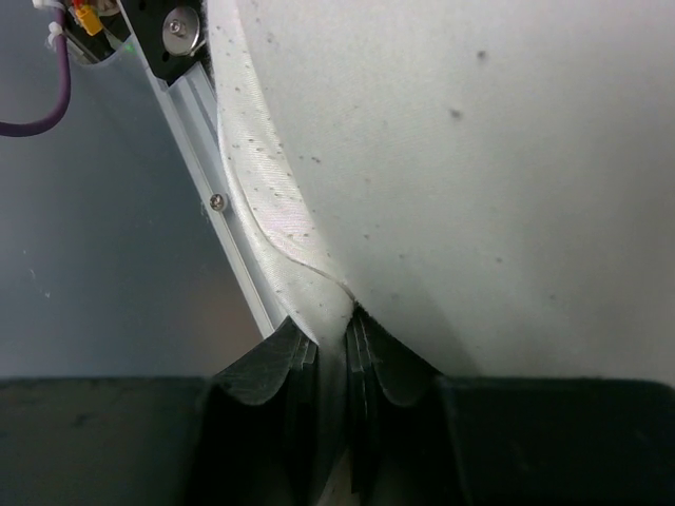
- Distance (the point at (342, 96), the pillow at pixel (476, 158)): 6.8 cm
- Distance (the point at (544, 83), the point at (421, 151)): 5.7 cm
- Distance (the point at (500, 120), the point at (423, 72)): 4.1 cm
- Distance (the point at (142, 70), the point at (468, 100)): 21.2 cm
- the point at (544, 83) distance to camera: 16.8 cm
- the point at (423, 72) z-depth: 18.5 cm
